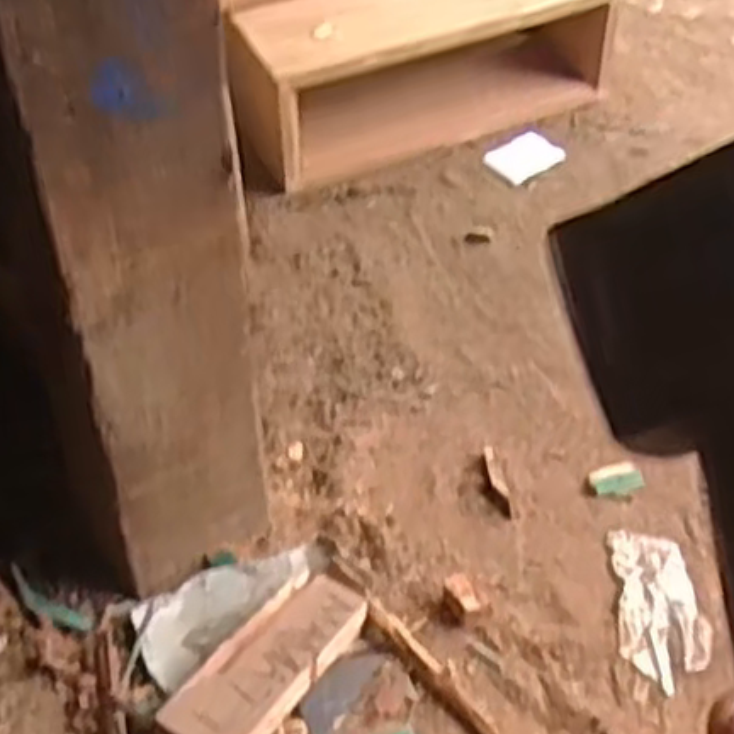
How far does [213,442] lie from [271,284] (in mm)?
349

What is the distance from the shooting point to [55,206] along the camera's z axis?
588 mm

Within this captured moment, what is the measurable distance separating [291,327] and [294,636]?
0.354 metres

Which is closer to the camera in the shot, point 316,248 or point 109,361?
point 109,361

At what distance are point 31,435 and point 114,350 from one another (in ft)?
0.786

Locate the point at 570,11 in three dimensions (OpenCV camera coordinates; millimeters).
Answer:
(214, -376, 1182)

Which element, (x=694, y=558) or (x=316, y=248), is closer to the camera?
(x=694, y=558)

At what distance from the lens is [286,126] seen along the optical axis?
3.761 ft

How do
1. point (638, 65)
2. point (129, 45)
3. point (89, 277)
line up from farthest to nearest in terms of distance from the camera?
point (638, 65)
point (89, 277)
point (129, 45)

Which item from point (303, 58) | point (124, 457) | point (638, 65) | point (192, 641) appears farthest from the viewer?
point (638, 65)

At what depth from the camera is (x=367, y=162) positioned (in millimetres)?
1234

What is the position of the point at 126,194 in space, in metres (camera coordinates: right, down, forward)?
(-0.127, -0.091, 0.609)

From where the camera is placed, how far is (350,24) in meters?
1.161

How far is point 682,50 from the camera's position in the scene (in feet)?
4.607

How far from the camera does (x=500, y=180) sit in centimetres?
122.0

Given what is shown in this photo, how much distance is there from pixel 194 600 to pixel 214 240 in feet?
1.022

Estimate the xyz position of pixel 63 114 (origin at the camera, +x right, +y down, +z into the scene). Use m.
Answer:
(-0.146, -0.122, 0.556)

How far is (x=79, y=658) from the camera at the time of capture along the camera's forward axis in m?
0.821

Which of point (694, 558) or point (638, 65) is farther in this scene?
point (638, 65)

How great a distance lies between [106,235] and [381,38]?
60.2 cm

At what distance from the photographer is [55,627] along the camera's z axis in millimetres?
833

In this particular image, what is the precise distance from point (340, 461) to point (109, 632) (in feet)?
0.752

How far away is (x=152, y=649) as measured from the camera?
0.828 meters
